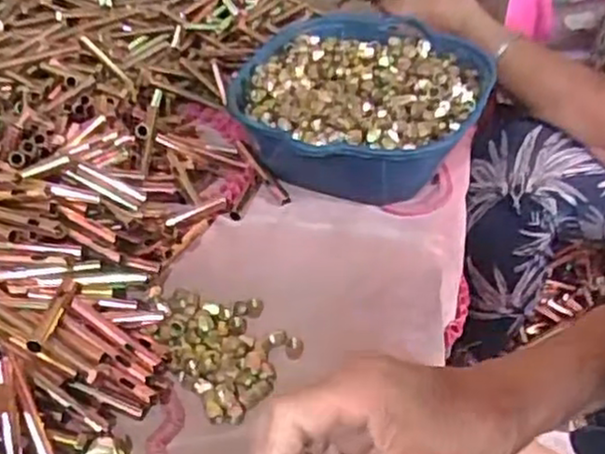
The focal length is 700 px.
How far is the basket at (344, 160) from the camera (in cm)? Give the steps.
Edges: (227, 87), (493, 87)
Actual span ~ 26.0 cm
Apparent span = 493 - 227 = 266 px
Depth = focal length * actual span / apparent span = 700 * 26.0 / 266 = 68.4 cm
